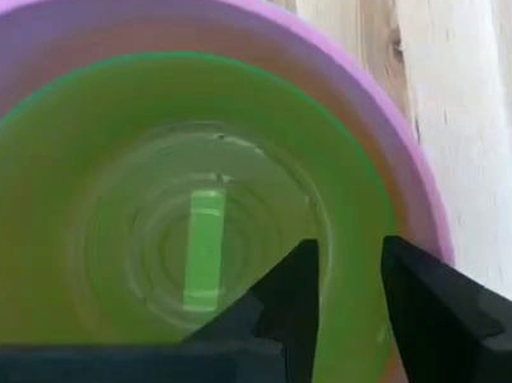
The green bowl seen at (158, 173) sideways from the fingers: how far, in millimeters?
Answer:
Around 67 millimeters left.
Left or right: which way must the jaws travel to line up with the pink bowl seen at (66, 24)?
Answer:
The answer is left.
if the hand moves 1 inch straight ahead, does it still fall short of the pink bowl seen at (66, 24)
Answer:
no
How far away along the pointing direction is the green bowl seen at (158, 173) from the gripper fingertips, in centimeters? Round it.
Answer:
About 4 centimeters, forward only.
